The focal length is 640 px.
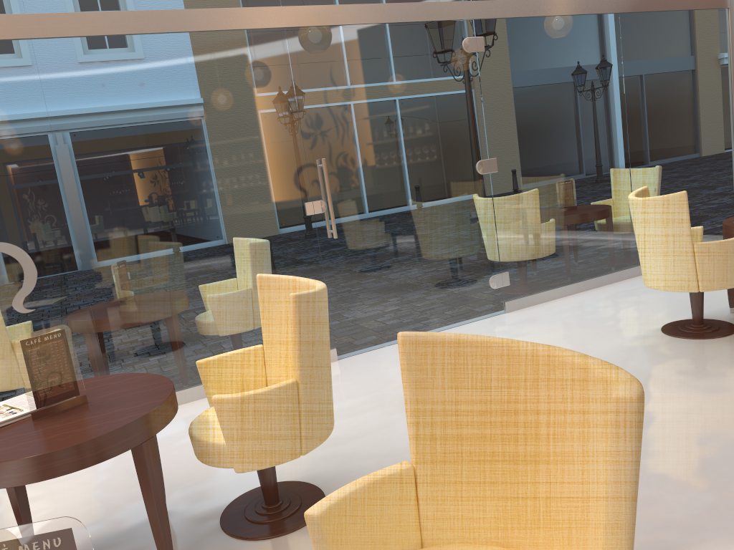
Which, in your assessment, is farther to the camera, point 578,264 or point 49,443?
point 578,264

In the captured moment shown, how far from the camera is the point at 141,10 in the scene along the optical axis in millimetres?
4115

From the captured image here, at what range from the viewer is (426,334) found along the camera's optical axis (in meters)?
1.65

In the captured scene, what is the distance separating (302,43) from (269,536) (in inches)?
134

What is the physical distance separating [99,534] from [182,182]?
7.61 feet

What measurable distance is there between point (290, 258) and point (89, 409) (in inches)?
93.8

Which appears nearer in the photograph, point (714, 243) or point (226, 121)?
point (714, 243)

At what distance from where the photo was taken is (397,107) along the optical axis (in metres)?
4.98

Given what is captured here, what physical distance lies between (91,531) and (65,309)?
167 cm

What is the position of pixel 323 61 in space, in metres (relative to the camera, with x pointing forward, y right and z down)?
(4.69, -0.32, -1.58)

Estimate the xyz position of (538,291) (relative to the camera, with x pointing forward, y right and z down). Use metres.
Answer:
(5.78, 1.56, 0.15)

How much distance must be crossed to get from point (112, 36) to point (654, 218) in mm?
3687

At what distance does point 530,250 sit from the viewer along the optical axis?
5.69 metres

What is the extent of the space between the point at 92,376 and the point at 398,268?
93.4 inches

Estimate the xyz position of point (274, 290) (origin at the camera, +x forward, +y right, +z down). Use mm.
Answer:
(3037, -443, 74)

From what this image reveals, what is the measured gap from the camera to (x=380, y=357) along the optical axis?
4876 mm

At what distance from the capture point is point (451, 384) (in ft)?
5.36

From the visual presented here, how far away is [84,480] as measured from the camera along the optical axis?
3464mm

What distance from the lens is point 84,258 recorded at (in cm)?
411

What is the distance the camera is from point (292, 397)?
248 centimetres

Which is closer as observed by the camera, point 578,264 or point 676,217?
point 676,217

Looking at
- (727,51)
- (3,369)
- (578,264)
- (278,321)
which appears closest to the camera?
(278,321)

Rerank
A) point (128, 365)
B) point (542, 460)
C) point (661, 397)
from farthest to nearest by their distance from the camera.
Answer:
point (128, 365)
point (661, 397)
point (542, 460)
